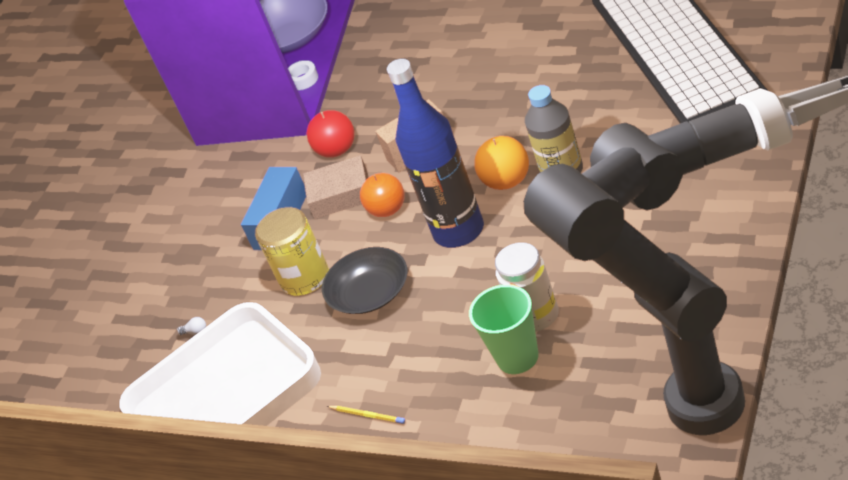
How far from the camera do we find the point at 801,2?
239.0 cm

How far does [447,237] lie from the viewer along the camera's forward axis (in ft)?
7.258

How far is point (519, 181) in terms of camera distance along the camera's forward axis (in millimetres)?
2256

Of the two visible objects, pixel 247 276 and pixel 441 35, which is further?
pixel 441 35

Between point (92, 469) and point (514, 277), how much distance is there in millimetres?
572

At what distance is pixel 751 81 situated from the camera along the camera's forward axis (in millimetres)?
2276

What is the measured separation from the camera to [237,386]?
7.049ft

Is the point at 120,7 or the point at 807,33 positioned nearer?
the point at 807,33

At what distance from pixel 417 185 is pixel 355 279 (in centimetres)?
17.3

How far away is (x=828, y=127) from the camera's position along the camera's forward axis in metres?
3.555

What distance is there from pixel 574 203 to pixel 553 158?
2.143ft

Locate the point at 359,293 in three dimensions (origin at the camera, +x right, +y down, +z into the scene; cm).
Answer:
(-8.9, 7.4, 220.8)

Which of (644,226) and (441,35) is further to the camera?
(441,35)

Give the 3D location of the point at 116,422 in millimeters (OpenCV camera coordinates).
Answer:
(-327, 194, 1696)

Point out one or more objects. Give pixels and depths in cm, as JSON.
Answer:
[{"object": "cup", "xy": [506, 327], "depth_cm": 205.2}, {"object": "jar", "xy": [530, 279], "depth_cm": 200.8}]

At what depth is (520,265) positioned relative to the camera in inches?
78.97

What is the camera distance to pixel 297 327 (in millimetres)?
2200

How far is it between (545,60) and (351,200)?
1.273 ft
